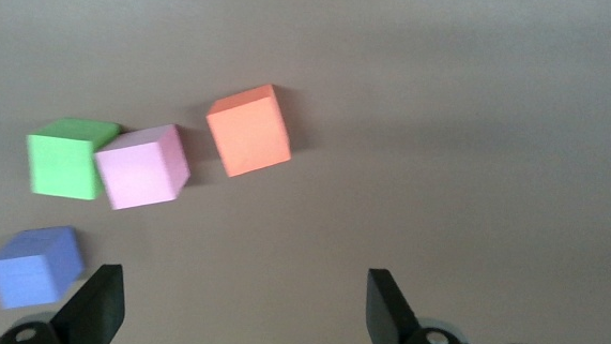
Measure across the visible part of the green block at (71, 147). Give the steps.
Physical size ≈ 7.9 cm
Opposite edges: (66, 196), (75, 119)
Size in the image = sqrt((75 - 66)^2 + (196 - 119)^2) = 78 px
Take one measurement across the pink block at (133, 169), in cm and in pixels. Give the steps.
Physical size ≈ 8.4 cm
Opposite edges: (102, 176), (185, 159)
Size in the image = sqrt((185 - 102)^2 + (176 - 159)^2) = 85 px
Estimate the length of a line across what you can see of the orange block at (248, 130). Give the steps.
Physical size ≈ 6.4 cm
Opposite edges: (215, 141), (282, 120)
Size in the image = sqrt((282 - 215)^2 + (141 - 120)^2) = 70 px
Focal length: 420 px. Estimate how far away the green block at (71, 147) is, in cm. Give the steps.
Depth = focal length * physical size / size in the image = 420 * 7.9 / 78 = 42.5 cm
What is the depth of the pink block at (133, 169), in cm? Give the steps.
Depth = focal length * physical size / size in the image = 420 * 8.4 / 85 = 41.5 cm
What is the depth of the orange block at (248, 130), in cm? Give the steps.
Depth = focal length * physical size / size in the image = 420 * 6.4 / 70 = 38.4 cm
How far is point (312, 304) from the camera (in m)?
0.498
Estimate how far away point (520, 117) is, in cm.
42.7
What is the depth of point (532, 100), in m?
0.422
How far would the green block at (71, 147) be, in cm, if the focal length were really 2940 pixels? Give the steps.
Depth = focal length * physical size / size in the image = 2940 * 7.9 / 78 = 297.8 cm
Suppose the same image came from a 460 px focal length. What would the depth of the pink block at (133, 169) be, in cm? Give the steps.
Depth = focal length * physical size / size in the image = 460 * 8.4 / 85 = 45.5 cm
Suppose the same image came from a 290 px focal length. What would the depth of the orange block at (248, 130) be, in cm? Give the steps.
Depth = focal length * physical size / size in the image = 290 * 6.4 / 70 = 26.5 cm
